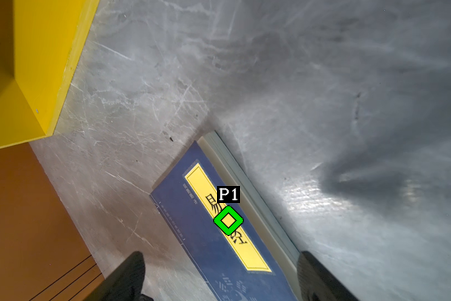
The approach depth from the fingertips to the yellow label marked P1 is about 5 cm.
